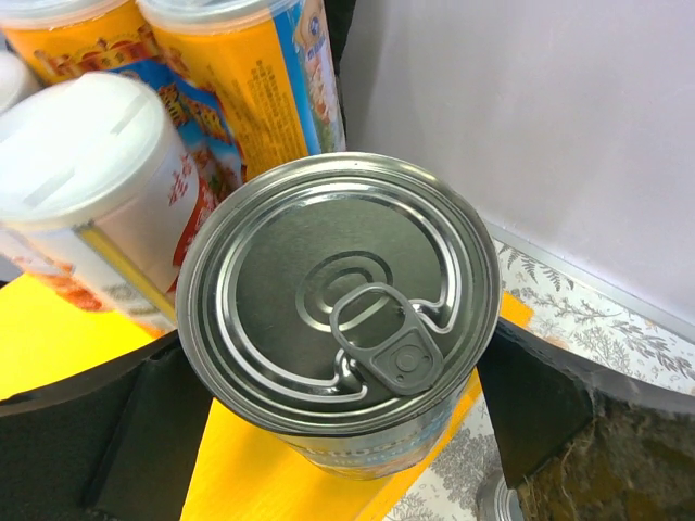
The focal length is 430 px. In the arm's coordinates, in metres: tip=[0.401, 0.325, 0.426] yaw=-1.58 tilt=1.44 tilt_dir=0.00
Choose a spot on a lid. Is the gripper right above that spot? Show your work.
Lid: at (339, 295)
Where the gripper would land: (349, 318)
Gap right in the picture ≈ 0.002 m
Gap up in the picture ≈ -0.013 m (measured in the arm's xy plane; from this camera angle, the point appears above the landing spot)
Picture right, in the arm's axes = (cos(yaw), sin(yaw)) = (cos(-1.58), sin(-1.58)) = (-0.009, -1.000)
Picture up, in the arm's axes = (-sin(yaw), cos(yaw)) = (1.000, -0.009)
Move = gap right · picture right + gap up · picture up = 0.002 · (-0.009, -1.000) + (-0.013) · (1.000, -0.009) = (-0.013, -0.002) m
New position = tip + move = (0.401, 0.325) + (-0.013, -0.002) = (0.388, 0.323) m
Length of the move = √((-0.013)² + (-0.002)²) = 0.013 m
Lined up (within 0.02 m)? 0.013 < 0.02, so yes
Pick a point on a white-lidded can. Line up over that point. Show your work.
White-lidded can: at (104, 192)
Where the gripper would land: (349, 318)
Gap right in the picture ≈ -0.070 m
Gap up in the picture ≈ 0.022 m
Picture right, in the arm's axes = (cos(yaw), sin(yaw)) = (cos(-1.58), sin(-1.58)) = (-0.009, -1.000)
Picture up, in the arm's axes = (-sin(yaw), cos(yaw)) = (1.000, -0.009)
Move = gap right · picture right + gap up · picture up = -0.070 · (-0.009, -1.000) + 0.022 · (1.000, -0.009) = (0.023, 0.070) m
New position = tip + move = (0.401, 0.325) + (0.023, 0.070) = (0.424, 0.395) m
Length of the move = √(0.023² + 0.070²) = 0.074 m
Lined up already (within 0.02 m)? 0.074 ≥ 0.02, so no
